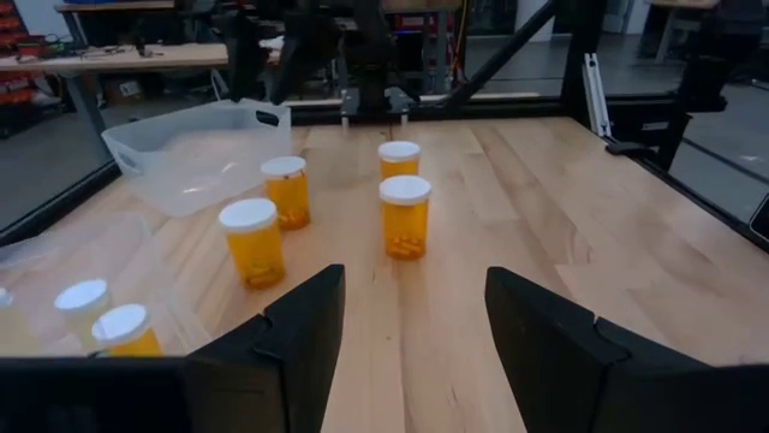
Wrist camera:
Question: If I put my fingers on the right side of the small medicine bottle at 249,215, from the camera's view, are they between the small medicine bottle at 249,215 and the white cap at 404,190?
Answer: yes

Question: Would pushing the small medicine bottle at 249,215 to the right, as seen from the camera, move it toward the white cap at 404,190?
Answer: yes

